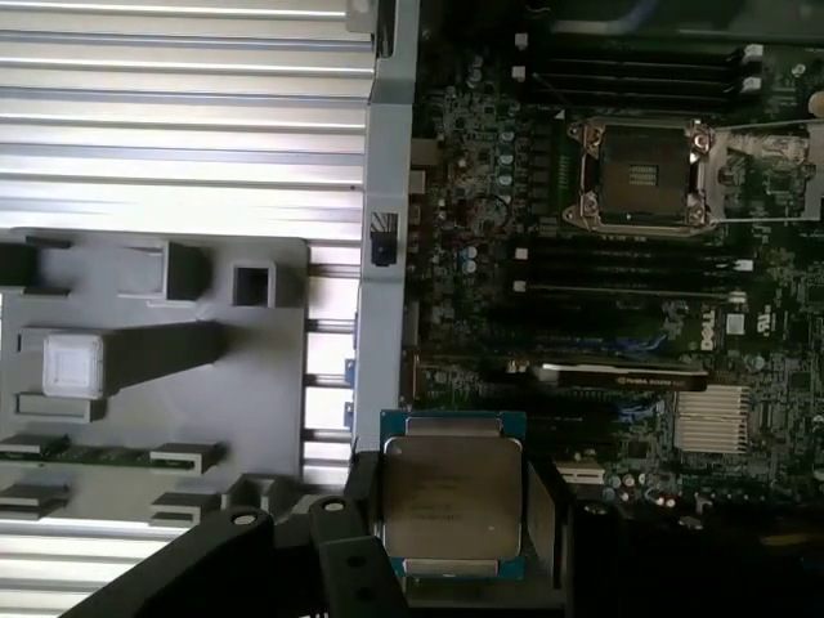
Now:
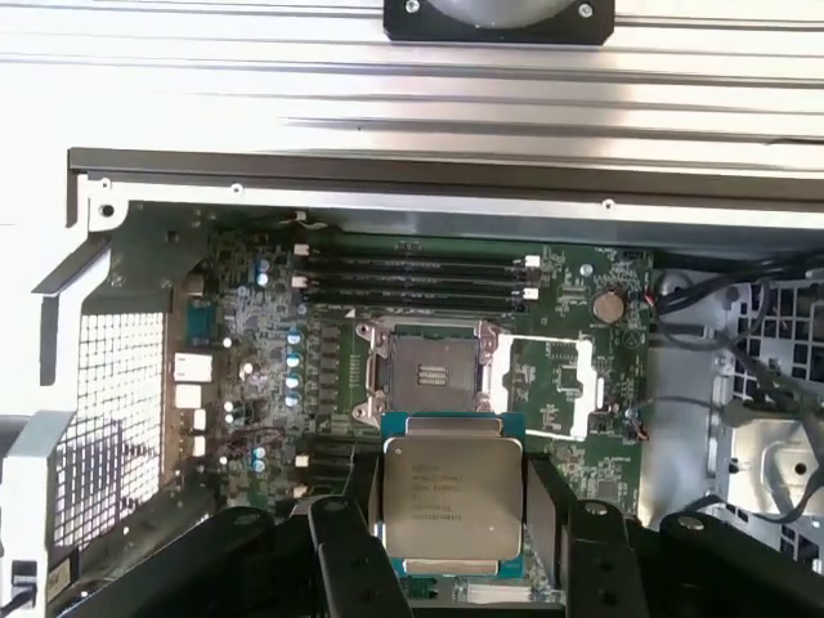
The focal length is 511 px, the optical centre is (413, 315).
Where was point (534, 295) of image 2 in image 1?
[757, 85]
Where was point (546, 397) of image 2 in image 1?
[756, 199]
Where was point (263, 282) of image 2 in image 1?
[475, 80]
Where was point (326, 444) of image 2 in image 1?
[535, 247]
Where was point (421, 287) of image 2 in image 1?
[633, 86]
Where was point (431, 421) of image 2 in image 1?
moved
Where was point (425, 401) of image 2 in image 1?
[635, 202]
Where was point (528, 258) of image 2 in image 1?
[749, 47]
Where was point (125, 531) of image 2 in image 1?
hidden
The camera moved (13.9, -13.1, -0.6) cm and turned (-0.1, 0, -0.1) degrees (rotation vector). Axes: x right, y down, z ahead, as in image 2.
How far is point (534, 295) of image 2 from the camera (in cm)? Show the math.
In image 1: (757, 85)
Lens distortion: small
Without the rotation = (757, 85) rotated by (0.1, 0, 0.1) degrees = (758, 85)
Disparity in x = 758 - 534 = 224 px
Pixels from centre = 758 - 413 = 345 px
Depth = (focal length * move right - pixels from centre * move ahead) / disparity = (511 * 13.9 - 345 * (-0.6)) / 224 = (7102.9 - (-207)) / 224 = 7309.9 / 224 = 32.6 cm
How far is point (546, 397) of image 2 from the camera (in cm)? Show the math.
In image 1: (756, 199)
Lens distortion: small
Without the rotation = (756, 199) rotated by (0.1, 0, 0.1) degrees = (756, 199)
Disparity in x = 756 - 546 = 210 px
Pixels from centre = 756 - 413 = 343 px
Depth = (focal length * move right - pixels from centre * move ahead) / disparity = (511 * 13.9 - 343 * (-0.6)) / 210 = (7102.9 - (-205.8)) / 210 = 7308.7 / 210 = 34.8 cm
